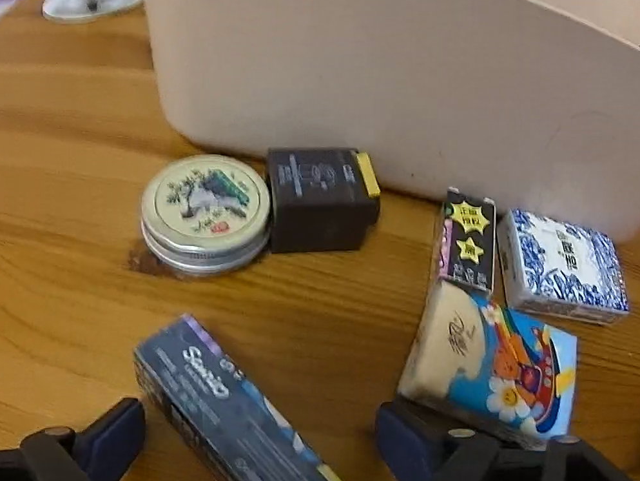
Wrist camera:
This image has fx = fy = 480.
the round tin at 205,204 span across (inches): 2
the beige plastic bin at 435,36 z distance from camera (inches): 6
